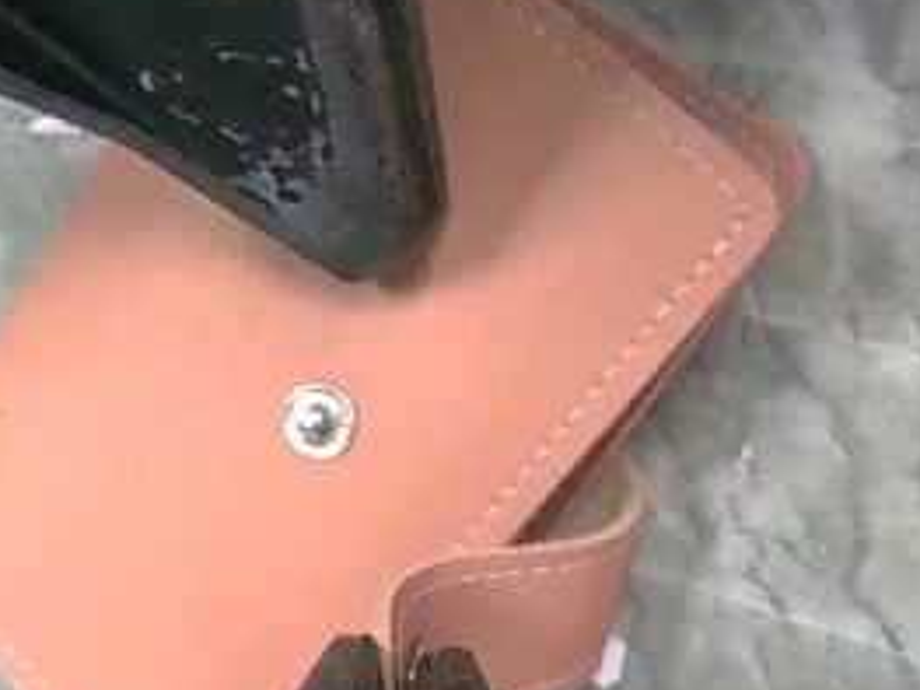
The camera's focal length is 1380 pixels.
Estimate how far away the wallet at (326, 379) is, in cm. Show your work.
Real span ≈ 7.9 cm
Opposite edges: (68, 215), (626, 570)
Apparent span = sqrt((626 - 68)^2 + (570 - 215)^2) = 661 px
Depth = focal length * real span / apparent span = 1380 * 7.9 / 661 = 16.5 cm
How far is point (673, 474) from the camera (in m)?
0.173
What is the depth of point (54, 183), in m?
0.196
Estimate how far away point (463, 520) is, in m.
0.154
